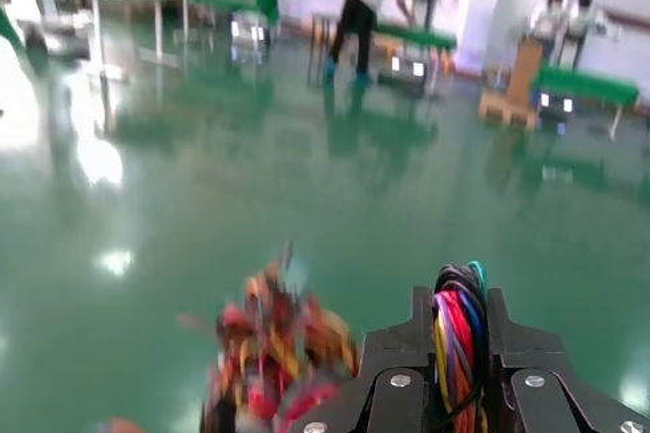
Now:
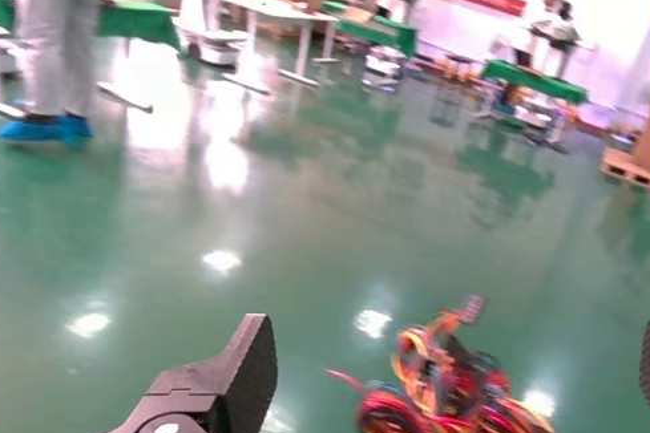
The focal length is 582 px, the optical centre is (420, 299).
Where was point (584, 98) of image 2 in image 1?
[454, 46]
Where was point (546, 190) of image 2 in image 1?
[432, 141]
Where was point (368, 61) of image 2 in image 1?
[232, 34]
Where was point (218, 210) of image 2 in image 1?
[98, 208]
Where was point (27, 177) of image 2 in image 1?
out of view
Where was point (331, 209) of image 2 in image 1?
[216, 190]
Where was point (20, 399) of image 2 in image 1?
out of view
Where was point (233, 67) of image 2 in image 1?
[84, 55]
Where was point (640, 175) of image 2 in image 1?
[516, 116]
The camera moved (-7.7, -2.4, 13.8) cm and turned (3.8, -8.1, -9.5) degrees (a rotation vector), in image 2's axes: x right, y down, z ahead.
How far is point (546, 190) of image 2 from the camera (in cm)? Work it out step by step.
Same point in image 1: (432, 141)
Lens distortion: small
With the camera's turn undone = (432, 141) rotated by (-3.8, 8.1, 9.5) degrees = (537, 190)
Shift in x = 537 − 546 = -9 px, too small to triangulate
Depth by eye ≈ 477.2 cm
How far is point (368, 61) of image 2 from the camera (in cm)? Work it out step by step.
Same point in image 1: (232, 34)
Lens distortion: small
With the camera's turn undone = (232, 34) rotated by (-3.8, 8.1, 9.5) degrees = (363, 67)
Shift in y = 67 − 61 = 6 px, too small to triangulate
Depth by eye ≈ 687.3 cm
